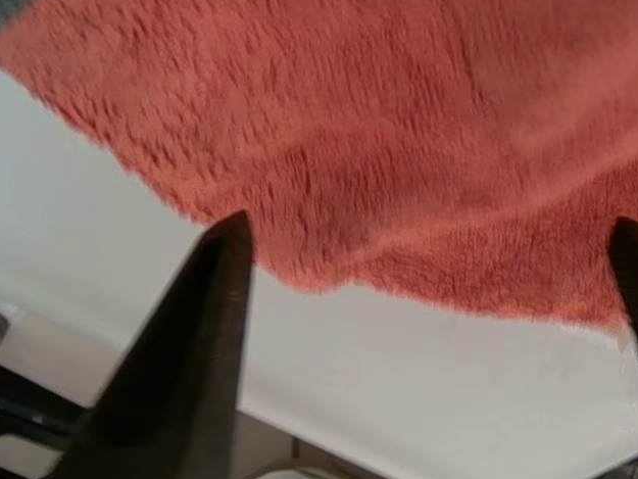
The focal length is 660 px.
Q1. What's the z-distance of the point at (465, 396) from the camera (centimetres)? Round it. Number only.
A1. 25

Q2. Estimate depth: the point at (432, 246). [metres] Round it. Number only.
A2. 0.18

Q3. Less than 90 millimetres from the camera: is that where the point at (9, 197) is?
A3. no

